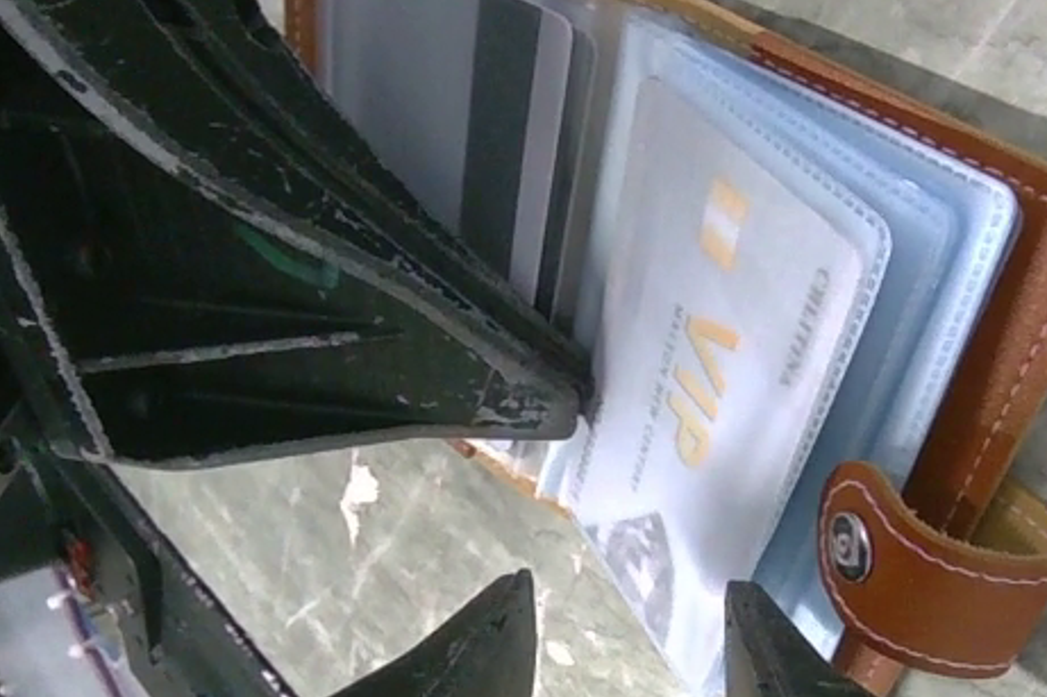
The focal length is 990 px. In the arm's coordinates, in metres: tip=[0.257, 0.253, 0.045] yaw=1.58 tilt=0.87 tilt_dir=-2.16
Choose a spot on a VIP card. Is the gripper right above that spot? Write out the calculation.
VIP card: at (705, 378)
Going straight down, the gripper lands at: (713, 552)
Error right in the picture ~ -0.004 m
Error up in the picture ~ 0.028 m
Picture right, in the arm's axes = (cos(yaw), sin(yaw)) = (cos(1.58), sin(1.58)) = (-0.009, 1.000)
Picture up, in the arm's axes = (-sin(yaw), cos(yaw)) = (-1.000, -0.009)
Move = error right * picture right + error up * picture up = -0.004 * (-0.009, 1.000) + 0.028 * (-1.000, -0.009) = (-0.028, -0.004) m
Goal = tip + move = (0.257, 0.253) + (-0.028, -0.004) = (0.229, 0.249) m
Length of the move = sqrt((-0.028)**2 + (-0.004)**2) = 0.028 m
Lined up (within 0.02 m)? 0.028 >= 0.02, so no
